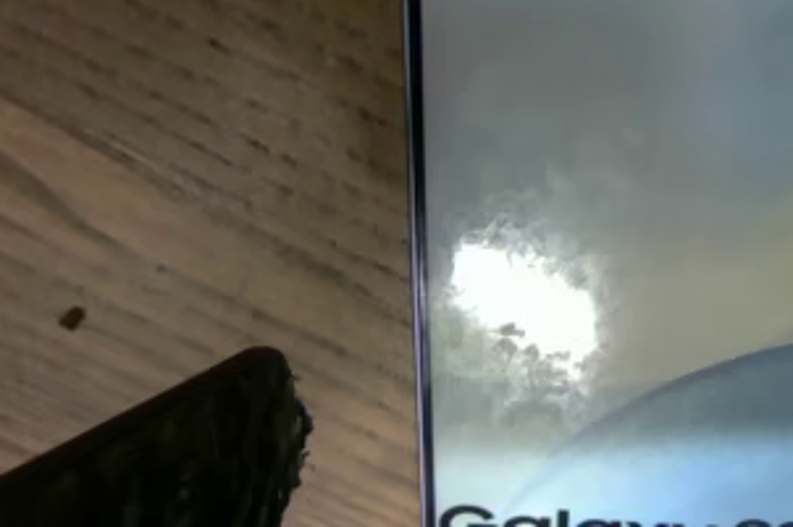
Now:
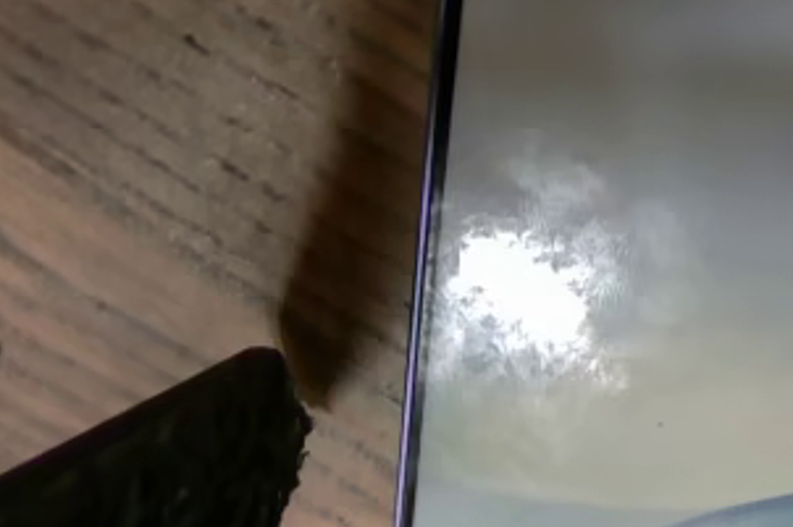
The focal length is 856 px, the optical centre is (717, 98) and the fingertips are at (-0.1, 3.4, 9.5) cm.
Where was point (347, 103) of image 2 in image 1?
[340, 80]
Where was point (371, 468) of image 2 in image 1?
[392, 384]
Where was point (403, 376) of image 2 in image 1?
[408, 299]
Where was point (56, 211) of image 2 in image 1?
[120, 193]
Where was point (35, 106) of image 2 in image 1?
[97, 108]
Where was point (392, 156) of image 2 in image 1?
[380, 119]
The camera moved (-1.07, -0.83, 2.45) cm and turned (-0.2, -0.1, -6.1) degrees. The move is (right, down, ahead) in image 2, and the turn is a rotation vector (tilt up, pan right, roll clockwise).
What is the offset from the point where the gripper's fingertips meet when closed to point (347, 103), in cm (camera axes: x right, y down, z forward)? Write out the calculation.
Same point in image 1: (340, 80)
Lens distortion: small
Corrected for the turn = (340, 80) rotated by (0.2, 0.1, 6.1) degrees = (346, 37)
Parallax in y = 37 − 103 = -66 px
Pixels from centre = 37 − 98 = -61 px
Depth = (focal length × move down − pixels from centre × move ahead) / parallax = (856 × (-0.83) − (-61) × 2.45) / (-66) = (-710.48 − (-149.45)) / (-66) = -561.03 / (-66) = 8.5 cm
Right of the camera = (x − centre x) × depth / focal length = (347 − 717) × 8.5 / 856 = -3.7 cm
Down from the camera = (y − centre y) × depth / focal length = (103 − 98) × 8.5 / 856 = 0.0 cm
Offset = (right, down, depth) − fingertips = (-3.7, 0.0, 8.5) − (-0.1, 3.4, 9.5) = (-3.6, -3.4, -1.0) cm
Between the fingers? no
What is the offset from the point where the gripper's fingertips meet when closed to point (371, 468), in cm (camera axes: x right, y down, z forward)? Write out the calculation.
Same point in image 1: (392, 384)
Lens distortion: small
Corrected for the turn = (392, 384) rotated by (0.2, 0.1, 6.1) degrees = (366, 345)
Parallax in y = 345 − 468 = -123 px
Pixels from centre = 345 − 98 = 247 px
Depth = (focal length × move down − pixels from centre × move ahead) / parallax = (856 × (-0.83) − 247 × 2.45) / (-123) = (-710.48 − 605.15) / (-123) = -1315.63 / (-123) = 10.7 cm
Right of the camera = (x − centre x) × depth / focal length = (371 − 717) × 10.7 / 856 = -4.3 cm
Down from the camera = (y − centre y) × depth / focal length = (468 − 98) × 10.7 / 856 = 4.6 cm
Offset = (right, down, depth) − fingertips = (-4.3, 4.6, 10.7) − (-0.1, 3.4, 9.5) = (-4.2, 1.2, 1.2) cm
Between the fingers? maybe
